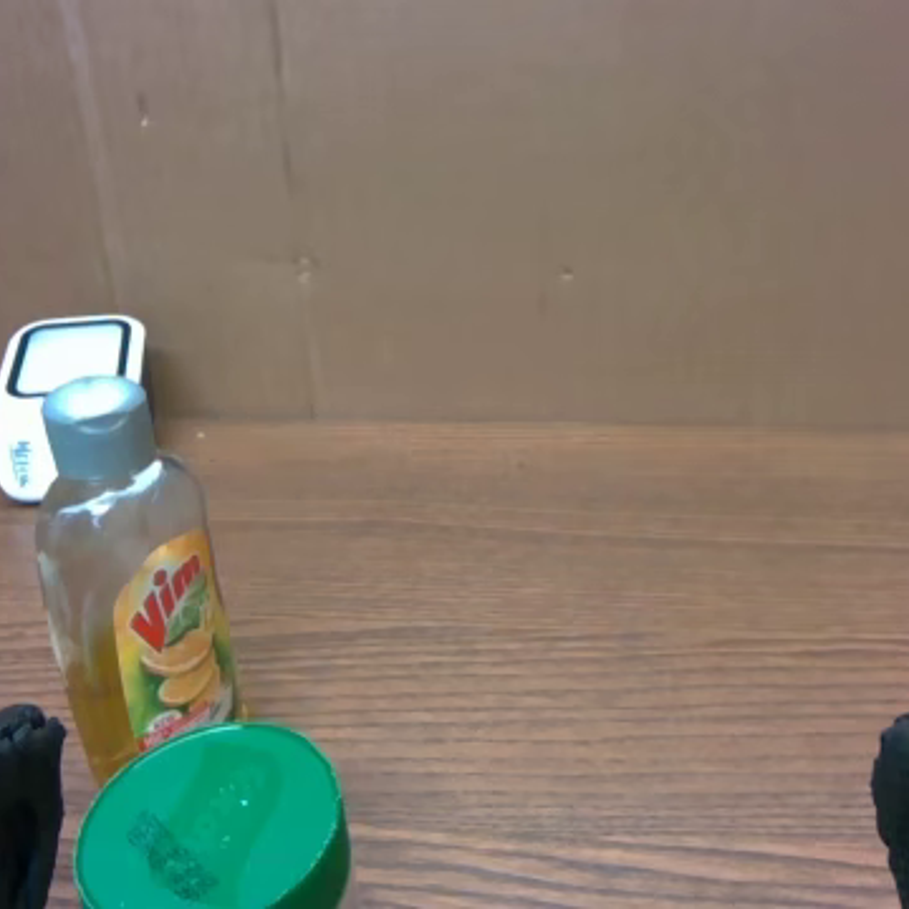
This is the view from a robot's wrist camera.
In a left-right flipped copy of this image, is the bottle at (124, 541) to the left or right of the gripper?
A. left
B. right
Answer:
B
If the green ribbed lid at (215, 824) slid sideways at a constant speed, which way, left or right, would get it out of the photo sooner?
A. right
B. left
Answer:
B
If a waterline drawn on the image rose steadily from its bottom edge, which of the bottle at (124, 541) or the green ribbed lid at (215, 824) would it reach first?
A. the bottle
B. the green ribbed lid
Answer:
B
